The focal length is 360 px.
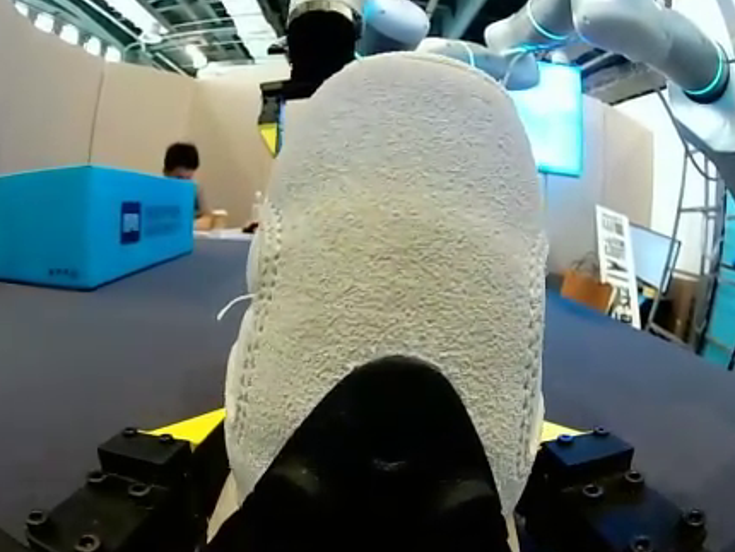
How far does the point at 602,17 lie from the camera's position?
0.944 ft

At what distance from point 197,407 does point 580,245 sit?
2501 millimetres

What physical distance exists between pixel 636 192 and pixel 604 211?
1.949 ft

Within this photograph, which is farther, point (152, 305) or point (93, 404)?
point (152, 305)

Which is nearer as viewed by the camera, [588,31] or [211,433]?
[211,433]

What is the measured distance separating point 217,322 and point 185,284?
0.498 feet

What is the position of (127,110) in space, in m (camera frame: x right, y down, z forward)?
(-1.650, -1.141, 1.892)

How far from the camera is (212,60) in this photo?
15.099ft

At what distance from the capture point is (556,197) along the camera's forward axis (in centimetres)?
202.1

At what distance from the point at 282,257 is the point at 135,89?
276.0cm

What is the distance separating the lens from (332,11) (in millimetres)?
271

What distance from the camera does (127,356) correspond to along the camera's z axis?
0.640ft

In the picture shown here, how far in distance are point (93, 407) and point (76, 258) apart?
0.273 metres

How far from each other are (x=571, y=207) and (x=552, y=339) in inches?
85.45

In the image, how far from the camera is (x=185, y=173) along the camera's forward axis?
1.770m

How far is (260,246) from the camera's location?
0.064 metres

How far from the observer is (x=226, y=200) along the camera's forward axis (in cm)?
240.3

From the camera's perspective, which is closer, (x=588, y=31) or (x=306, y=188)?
(x=306, y=188)

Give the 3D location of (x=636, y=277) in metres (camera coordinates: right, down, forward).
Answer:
(1.896, 0.011, 2.037)

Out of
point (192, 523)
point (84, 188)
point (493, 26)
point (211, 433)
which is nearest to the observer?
point (192, 523)

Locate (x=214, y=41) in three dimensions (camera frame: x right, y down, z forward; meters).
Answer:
(-2.335, -3.577, 4.317)

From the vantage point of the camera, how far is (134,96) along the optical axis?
1903mm

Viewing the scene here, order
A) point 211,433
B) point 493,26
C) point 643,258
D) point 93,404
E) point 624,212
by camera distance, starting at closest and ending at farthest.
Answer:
point 211,433 → point 93,404 → point 493,26 → point 643,258 → point 624,212
